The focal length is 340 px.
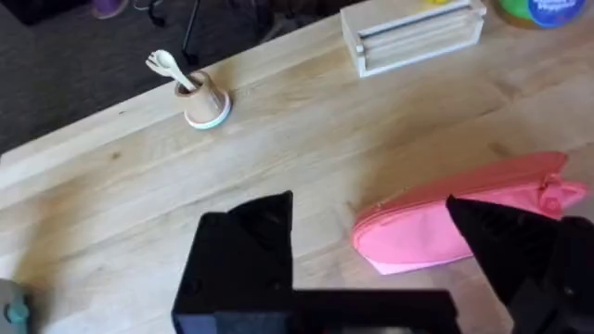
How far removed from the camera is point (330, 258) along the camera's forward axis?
40.8 cm

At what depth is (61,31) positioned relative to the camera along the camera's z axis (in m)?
2.32

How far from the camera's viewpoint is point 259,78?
21.64 inches

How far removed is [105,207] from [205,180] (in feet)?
0.56

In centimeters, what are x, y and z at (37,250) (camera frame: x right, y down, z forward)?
(-40.0, 12.4, 52.6)

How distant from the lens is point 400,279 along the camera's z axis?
38.0cm

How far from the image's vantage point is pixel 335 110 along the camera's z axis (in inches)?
19.22

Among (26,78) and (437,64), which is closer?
(437,64)

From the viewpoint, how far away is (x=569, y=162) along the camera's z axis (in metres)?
0.38

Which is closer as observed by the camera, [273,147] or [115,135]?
[273,147]

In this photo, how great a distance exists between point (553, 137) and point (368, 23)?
28.0 centimetres

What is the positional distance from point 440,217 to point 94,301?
1.513ft

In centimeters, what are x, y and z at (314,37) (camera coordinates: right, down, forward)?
(3.3, -21.9, 55.8)

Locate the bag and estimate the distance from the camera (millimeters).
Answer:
(436, 223), 329 millimeters

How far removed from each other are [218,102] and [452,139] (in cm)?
34.1

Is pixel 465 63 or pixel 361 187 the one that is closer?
pixel 361 187

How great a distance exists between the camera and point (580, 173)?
0.38 m

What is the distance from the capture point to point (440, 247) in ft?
1.13
